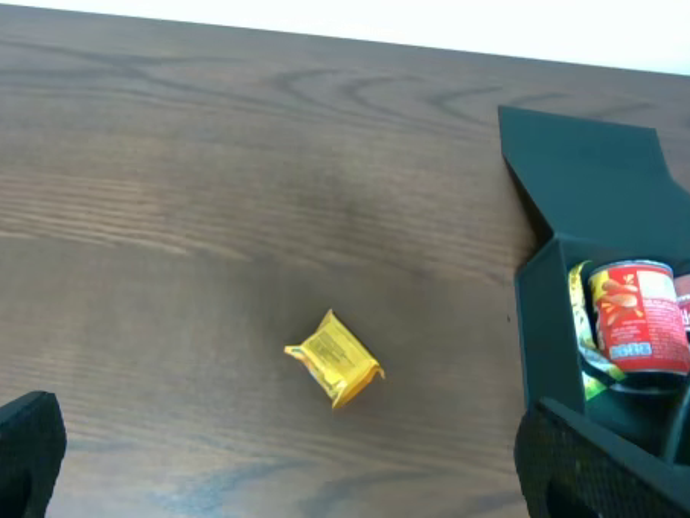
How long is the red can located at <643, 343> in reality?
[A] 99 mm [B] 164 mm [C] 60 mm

A

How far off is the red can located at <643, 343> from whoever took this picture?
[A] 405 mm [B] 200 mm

A

